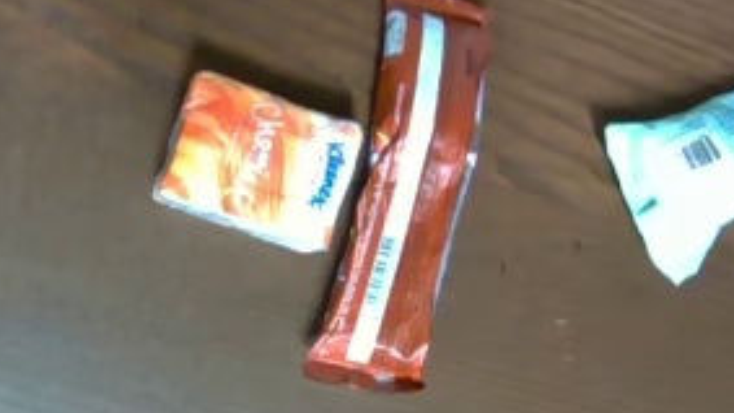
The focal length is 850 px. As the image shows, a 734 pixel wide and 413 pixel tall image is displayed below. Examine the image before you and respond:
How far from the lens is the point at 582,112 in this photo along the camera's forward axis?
1.356ft

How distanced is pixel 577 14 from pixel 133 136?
0.685ft

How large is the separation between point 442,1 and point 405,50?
0.034m

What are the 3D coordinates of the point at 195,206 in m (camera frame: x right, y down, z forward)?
(-0.068, 0.000, 0.330)

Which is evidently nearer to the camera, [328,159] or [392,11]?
[328,159]

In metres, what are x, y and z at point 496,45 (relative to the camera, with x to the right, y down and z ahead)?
(0.055, -0.071, 0.401)

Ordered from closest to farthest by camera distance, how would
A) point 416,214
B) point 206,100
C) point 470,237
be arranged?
point 206,100, point 416,214, point 470,237

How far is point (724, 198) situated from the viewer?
1.328 feet

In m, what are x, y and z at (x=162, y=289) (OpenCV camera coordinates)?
(-0.088, 0.035, 0.350)

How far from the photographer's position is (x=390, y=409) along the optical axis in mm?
380

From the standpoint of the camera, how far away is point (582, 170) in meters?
0.412

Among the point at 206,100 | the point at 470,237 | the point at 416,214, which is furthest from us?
the point at 470,237

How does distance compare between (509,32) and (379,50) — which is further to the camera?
(509,32)

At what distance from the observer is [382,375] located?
1.160ft

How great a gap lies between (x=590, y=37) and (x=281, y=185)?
168mm

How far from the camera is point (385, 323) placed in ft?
1.156

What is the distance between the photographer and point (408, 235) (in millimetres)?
356

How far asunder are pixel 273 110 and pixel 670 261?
0.204m

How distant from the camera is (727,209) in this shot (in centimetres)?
40.7

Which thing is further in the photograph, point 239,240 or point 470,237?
point 470,237

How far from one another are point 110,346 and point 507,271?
18.2 cm

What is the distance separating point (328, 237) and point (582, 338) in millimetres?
140

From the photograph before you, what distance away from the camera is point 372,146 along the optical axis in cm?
36.4
